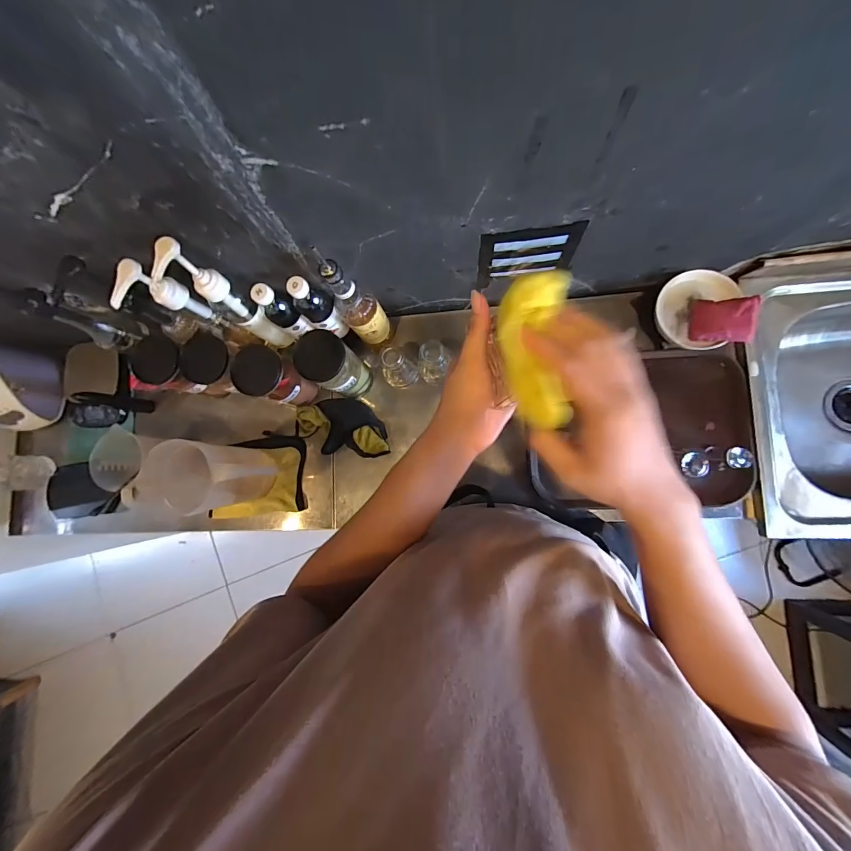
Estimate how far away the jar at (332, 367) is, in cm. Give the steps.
Edges: (302, 335), (363, 396)
Physical size ≈ 16.7 cm
Size in the image = √((363 − 302)² + (396 − 335)²) = 86 px
Focal length ≈ 360 px
Distance = focal length × physical size / size in the image = 360 × 16.7 / 86 = 69.9 cm
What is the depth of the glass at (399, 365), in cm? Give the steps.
Edges: (398, 347), (398, 389)
Physical size ≈ 8.5 cm
Size in the image = 389 − 347 = 42 px
Distance = focal length × physical size / size in the image = 360 × 8.5 / 42 = 72.9 cm
